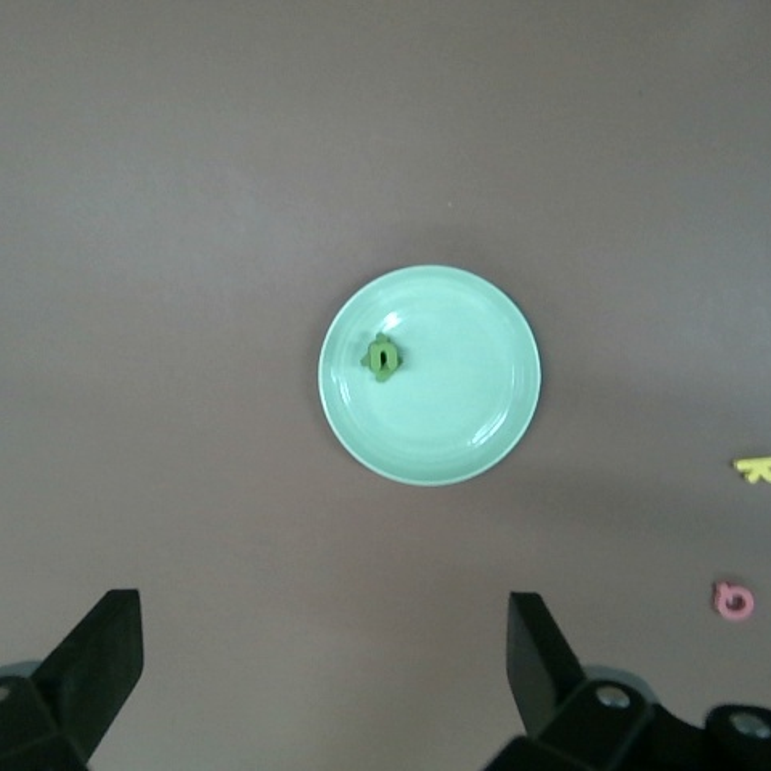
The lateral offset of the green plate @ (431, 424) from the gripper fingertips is 74 millimetres to the right.
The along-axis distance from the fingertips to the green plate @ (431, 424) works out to 428 millimetres.
